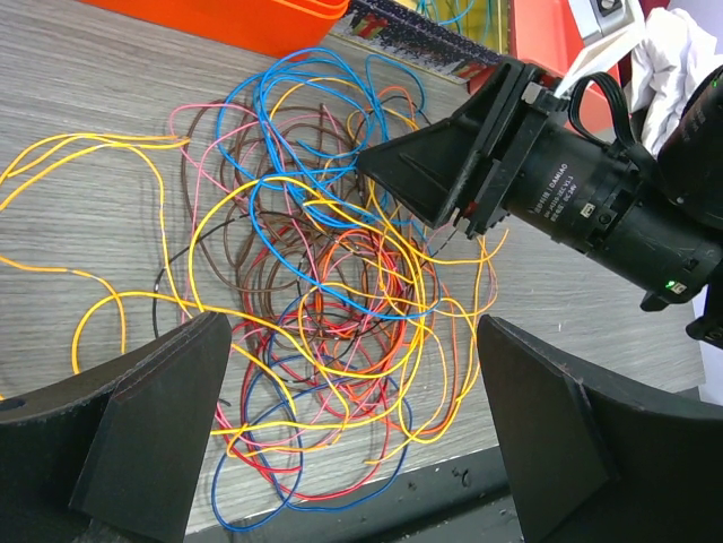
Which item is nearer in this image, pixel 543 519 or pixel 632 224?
pixel 543 519

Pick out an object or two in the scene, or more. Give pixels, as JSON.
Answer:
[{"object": "cables", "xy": [328, 272]}]

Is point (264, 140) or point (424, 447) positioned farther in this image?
point (424, 447)

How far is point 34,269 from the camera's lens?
200mm

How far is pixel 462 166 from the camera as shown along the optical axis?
238mm

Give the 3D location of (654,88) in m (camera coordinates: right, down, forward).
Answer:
(0.396, -0.251, 0.594)

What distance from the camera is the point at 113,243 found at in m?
0.236

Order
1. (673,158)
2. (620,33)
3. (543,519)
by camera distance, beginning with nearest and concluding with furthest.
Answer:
(543,519) → (673,158) → (620,33)

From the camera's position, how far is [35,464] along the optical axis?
0.199 ft

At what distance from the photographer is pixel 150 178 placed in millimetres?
253

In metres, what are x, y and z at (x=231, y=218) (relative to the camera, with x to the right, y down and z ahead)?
(-0.081, -0.034, 0.274)

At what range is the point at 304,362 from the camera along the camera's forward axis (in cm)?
28.6

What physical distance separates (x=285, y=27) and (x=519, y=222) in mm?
280

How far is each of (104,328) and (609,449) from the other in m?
0.233

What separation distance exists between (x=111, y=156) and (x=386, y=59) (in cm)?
23.5

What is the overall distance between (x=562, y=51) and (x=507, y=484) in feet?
1.646

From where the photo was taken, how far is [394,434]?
0.318m

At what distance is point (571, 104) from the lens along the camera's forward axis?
23.1 centimetres
